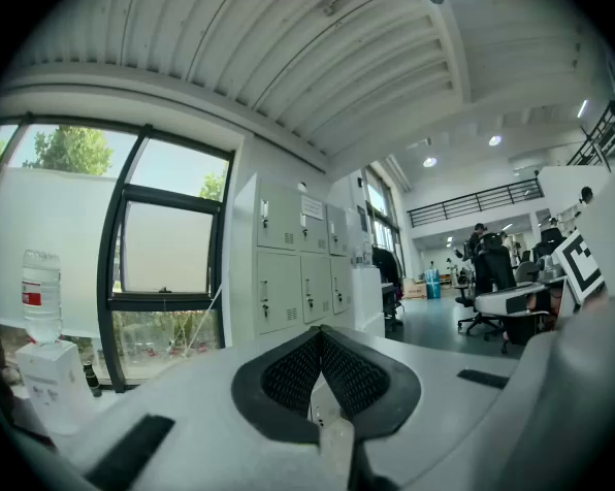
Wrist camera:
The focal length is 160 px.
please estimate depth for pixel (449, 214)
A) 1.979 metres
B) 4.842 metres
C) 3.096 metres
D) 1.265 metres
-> B
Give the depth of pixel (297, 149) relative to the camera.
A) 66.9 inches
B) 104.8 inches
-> A
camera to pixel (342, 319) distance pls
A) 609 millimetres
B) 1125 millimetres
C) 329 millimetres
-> B
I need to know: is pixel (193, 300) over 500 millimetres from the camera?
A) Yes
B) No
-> A
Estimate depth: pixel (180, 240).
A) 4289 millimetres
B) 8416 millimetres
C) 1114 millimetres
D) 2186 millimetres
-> C
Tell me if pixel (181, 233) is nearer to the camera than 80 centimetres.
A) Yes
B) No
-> B
